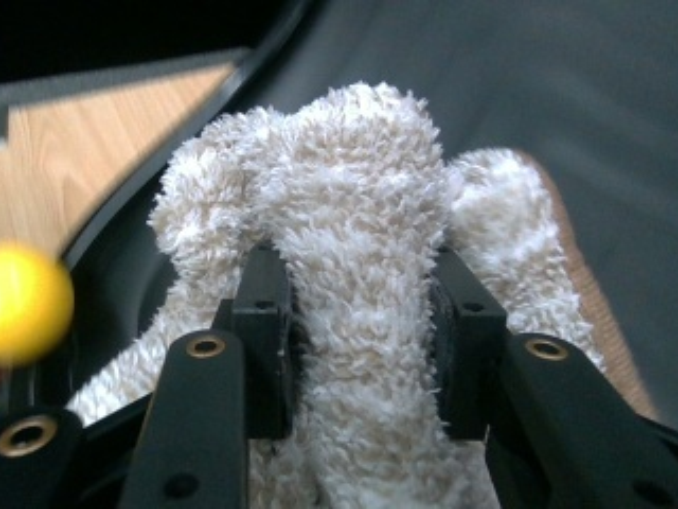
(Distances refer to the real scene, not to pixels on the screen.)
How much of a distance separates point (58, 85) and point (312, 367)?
1.312m

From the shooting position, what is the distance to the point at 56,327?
0.425 feet

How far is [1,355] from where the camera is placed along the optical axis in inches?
4.80

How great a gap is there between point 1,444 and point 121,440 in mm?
16

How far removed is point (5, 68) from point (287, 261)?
127.2 cm

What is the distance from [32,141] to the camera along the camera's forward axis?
33.6 cm

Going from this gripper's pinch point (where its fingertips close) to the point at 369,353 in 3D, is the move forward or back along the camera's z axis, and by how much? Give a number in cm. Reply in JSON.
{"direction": "back", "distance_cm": 2.3}

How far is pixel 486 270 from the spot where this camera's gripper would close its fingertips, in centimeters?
3.8

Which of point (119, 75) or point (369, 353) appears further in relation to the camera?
point (119, 75)

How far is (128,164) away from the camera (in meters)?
0.337

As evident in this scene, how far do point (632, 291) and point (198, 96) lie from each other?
37.4 centimetres

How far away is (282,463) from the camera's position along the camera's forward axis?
0.087m

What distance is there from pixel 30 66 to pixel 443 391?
1.313 meters

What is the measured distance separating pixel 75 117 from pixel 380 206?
355mm

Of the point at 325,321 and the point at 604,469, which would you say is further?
the point at 325,321

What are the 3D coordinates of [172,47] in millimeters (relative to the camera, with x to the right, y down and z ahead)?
(-447, -555, 1199)

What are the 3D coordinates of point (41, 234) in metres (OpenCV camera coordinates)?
(-0.197, -0.013, 0.288)

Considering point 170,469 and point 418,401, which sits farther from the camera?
point 418,401

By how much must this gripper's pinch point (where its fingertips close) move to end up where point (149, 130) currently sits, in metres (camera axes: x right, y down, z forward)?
(-0.154, -0.107, 0.250)

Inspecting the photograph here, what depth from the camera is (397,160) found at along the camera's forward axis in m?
0.110

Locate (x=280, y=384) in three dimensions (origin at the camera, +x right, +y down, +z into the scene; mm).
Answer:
(-10, 23, 81)

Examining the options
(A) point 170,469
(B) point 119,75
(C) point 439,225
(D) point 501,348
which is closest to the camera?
(A) point 170,469

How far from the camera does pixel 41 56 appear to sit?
3.396 ft

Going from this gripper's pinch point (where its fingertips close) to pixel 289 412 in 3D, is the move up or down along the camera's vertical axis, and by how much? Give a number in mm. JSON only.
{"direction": "down", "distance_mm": 23}

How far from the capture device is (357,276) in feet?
0.310

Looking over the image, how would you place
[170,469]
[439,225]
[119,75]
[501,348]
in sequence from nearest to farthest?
[170,469]
[501,348]
[439,225]
[119,75]

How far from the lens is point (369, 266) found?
0.095m
